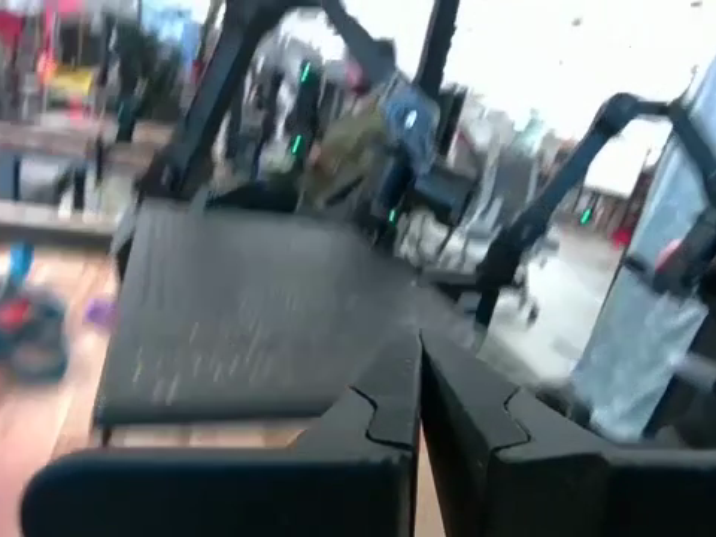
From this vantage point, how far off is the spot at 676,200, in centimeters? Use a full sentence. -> Along the camera's viewing axis, the spot at 676,200 is 158.8 cm out.
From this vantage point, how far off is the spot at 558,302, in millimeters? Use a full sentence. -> Relative to the camera, the spot at 558,302 sits at a depth of 3168 mm.
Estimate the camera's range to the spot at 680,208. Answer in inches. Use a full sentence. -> The spot at 680,208 lies at roughly 62.7 in from the camera.
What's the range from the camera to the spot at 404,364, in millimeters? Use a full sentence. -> Measured from the camera, the spot at 404,364 is 84 mm away.
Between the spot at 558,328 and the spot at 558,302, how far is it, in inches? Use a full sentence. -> Taking depth into account, the spot at 558,302 and the spot at 558,328 are 18.5 in apart.
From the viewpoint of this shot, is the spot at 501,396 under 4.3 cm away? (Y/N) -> N
